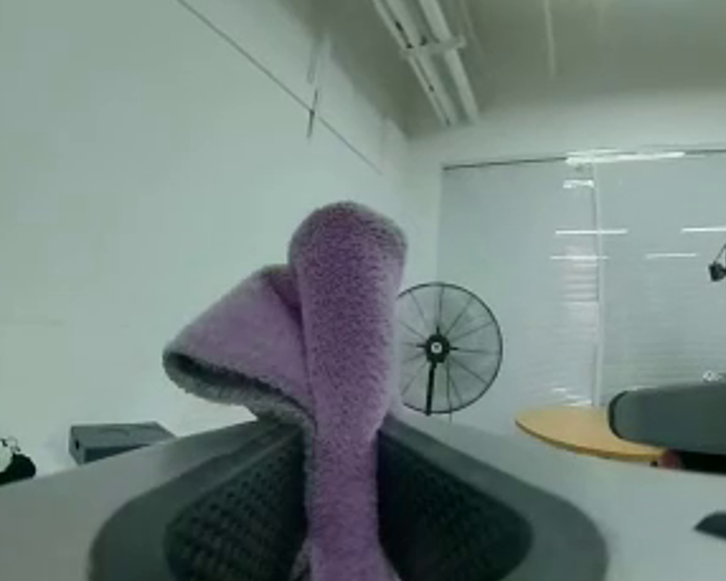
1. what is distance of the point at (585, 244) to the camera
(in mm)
2318 millimeters.
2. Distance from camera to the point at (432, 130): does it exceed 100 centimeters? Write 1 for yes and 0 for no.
1
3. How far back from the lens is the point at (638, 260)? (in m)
2.19 meters.
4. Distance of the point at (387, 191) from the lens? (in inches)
98 inches.
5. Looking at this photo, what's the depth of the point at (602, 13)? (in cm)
208 centimeters.
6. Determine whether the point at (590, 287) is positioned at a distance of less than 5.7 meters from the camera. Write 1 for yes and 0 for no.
1
